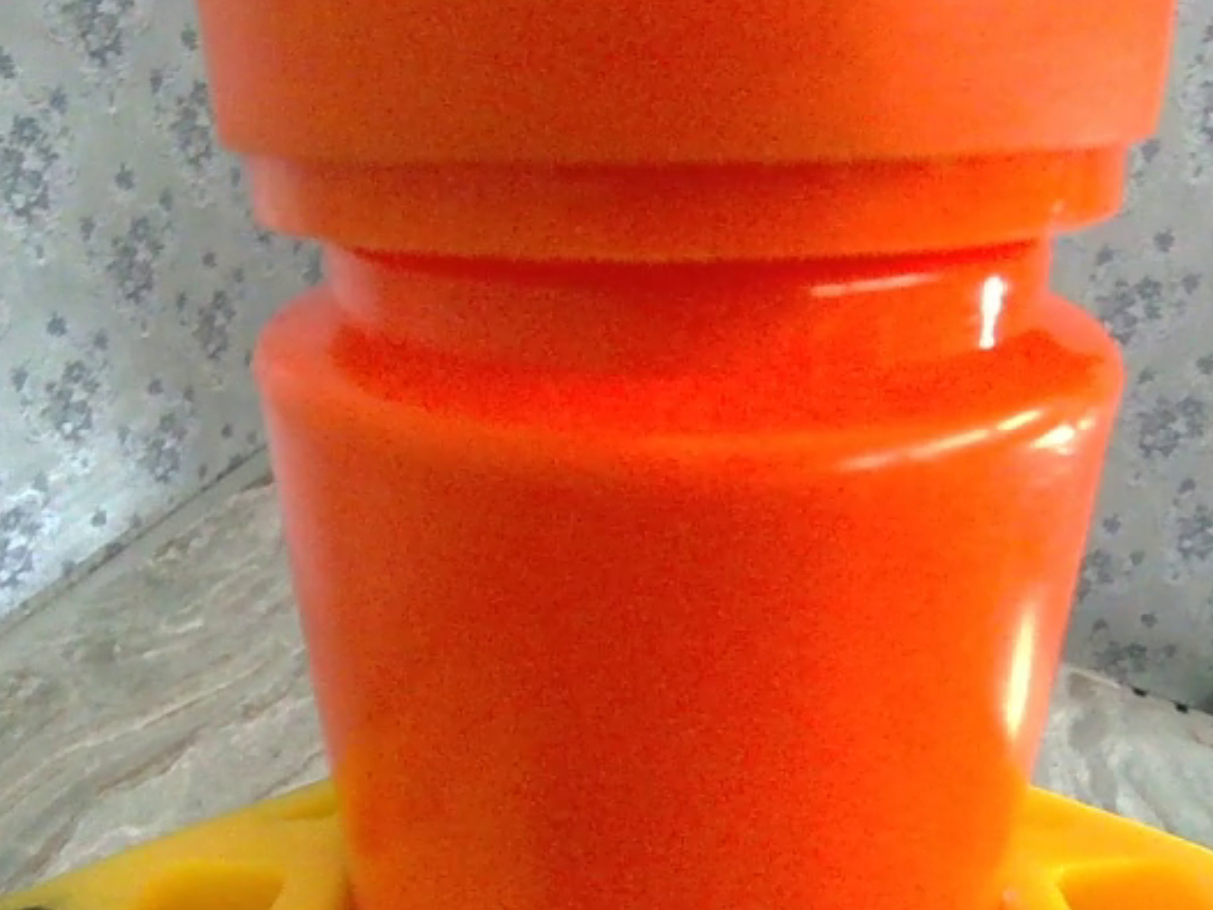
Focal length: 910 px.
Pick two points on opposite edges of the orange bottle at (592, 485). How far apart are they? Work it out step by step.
True span ≈ 4.7 cm
Endpoints: (280, 485), (1094, 485)
Span in pixels = 1094 − 280 = 814 px
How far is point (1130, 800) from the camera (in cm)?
54.1
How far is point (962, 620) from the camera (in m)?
0.049
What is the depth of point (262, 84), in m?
0.046
